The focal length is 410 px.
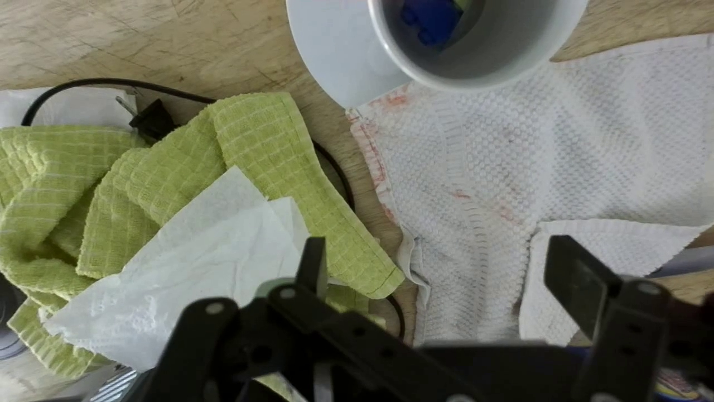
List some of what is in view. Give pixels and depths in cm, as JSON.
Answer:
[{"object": "white cup", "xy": [485, 50], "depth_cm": 22.0}, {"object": "green towel", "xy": [168, 168], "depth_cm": 27.7}, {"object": "white towel", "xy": [491, 178], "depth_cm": 27.3}]

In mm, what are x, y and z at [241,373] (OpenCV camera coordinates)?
(-33, 47, 113)

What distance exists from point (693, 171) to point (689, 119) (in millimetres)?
38

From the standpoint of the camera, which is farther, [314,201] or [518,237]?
[314,201]

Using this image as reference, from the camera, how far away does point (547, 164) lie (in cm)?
26.6

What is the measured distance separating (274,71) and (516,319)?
0.253 meters

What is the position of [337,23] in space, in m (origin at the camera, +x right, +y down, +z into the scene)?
(-0.015, -0.119, 0.272)

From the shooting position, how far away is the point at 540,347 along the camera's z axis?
0.095m

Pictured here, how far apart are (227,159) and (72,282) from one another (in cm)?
12.8

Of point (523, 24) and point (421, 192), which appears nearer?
point (523, 24)

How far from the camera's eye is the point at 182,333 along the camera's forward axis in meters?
0.098

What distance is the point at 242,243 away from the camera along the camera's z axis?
0.269 m

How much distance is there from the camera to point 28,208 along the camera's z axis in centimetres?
27.2

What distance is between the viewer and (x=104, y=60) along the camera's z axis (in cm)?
30.4

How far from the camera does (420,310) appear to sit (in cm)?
34.5

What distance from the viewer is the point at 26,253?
276mm

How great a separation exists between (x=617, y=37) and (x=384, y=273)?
0.753 ft

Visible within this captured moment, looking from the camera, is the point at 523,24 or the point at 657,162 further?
the point at 657,162
